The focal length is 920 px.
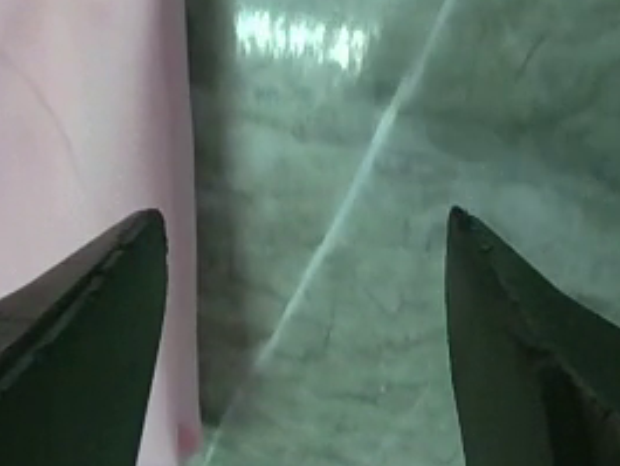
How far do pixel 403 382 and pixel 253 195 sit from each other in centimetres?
5.2

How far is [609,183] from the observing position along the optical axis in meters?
0.164

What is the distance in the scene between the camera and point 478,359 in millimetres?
114

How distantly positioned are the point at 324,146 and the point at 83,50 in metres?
0.054

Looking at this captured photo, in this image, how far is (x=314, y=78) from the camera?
7.09 inches

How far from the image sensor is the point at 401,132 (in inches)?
6.98

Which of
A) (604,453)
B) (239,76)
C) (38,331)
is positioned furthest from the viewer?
(239,76)

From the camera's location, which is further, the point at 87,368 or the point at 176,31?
the point at 176,31

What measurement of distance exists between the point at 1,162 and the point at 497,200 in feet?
0.367

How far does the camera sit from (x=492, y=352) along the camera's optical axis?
10.4 cm

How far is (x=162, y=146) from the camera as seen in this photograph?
0.190m

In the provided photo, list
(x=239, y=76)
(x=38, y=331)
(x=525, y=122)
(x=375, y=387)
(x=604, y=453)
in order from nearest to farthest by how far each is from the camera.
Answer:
1. (x=604, y=453)
2. (x=38, y=331)
3. (x=525, y=122)
4. (x=239, y=76)
5. (x=375, y=387)

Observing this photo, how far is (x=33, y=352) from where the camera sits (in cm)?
9.1

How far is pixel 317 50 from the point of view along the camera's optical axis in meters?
0.177

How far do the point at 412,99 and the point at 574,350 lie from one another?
0.090 metres

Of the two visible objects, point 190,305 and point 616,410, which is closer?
point 616,410

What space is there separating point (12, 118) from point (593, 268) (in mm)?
128

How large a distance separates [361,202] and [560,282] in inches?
1.66

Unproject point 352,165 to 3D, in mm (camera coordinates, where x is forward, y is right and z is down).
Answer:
(185, 8, -14)

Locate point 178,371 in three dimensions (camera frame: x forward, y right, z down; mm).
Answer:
(218, -30, 31)

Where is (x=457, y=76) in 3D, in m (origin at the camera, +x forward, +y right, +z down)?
(0.167, 0.027, -0.029)

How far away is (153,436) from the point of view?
219mm
